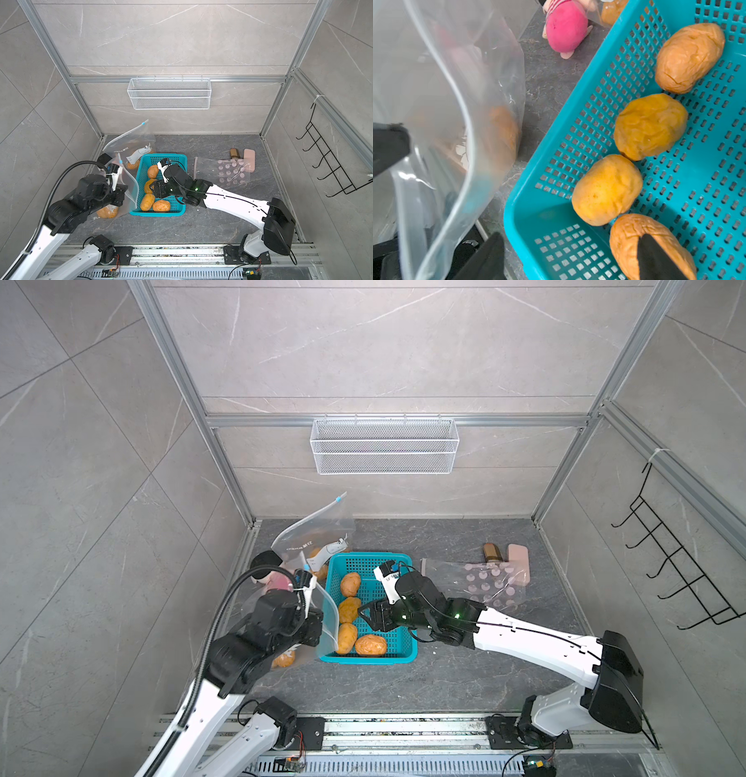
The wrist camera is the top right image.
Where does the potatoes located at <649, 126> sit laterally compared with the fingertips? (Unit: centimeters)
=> Looks like 8.3 centimeters to the right.
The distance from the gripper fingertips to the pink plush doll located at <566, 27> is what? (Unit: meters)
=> Distance is 0.342 meters.
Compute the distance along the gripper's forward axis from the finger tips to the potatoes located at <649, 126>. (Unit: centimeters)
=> 15.6 centimeters along the approach axis.
